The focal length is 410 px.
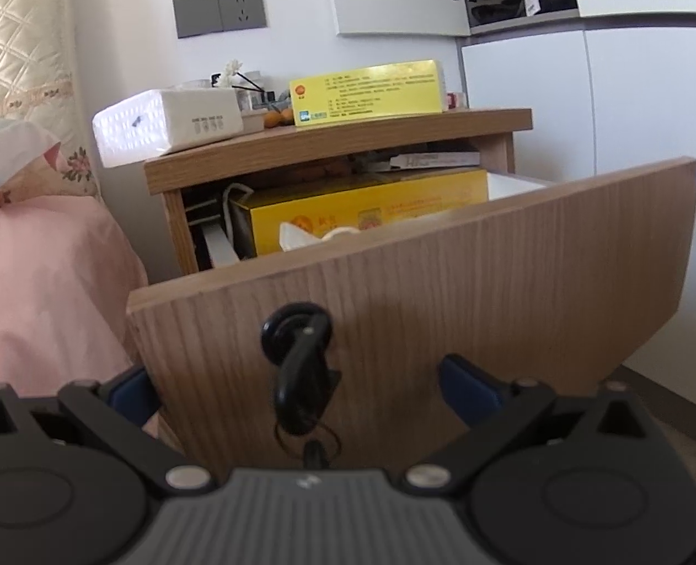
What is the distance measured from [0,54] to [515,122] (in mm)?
708

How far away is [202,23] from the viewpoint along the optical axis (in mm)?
603

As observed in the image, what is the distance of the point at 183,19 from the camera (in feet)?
1.917

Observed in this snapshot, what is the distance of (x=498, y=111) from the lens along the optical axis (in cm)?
38.0

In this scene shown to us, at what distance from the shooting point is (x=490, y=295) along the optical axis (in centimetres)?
15.0

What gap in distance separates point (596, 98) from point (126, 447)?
0.816 m

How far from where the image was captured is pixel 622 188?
17.2 cm

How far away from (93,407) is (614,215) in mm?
225

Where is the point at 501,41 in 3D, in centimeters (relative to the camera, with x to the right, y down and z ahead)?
(34.8, -51.6, 73.3)

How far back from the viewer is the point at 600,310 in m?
0.188

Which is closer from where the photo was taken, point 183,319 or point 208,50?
point 183,319

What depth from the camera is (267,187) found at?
1.258ft

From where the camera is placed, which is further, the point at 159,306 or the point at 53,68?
the point at 53,68

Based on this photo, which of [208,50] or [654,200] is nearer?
[654,200]

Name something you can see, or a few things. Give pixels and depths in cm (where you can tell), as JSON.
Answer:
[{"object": "black key", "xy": [299, 364]}, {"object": "wooden nightstand drawer", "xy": [480, 281], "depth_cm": 14.6}]

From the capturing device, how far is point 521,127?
15.85 inches

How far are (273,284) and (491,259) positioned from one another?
81mm

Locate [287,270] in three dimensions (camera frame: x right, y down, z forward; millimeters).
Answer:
(-18, -4, 119)
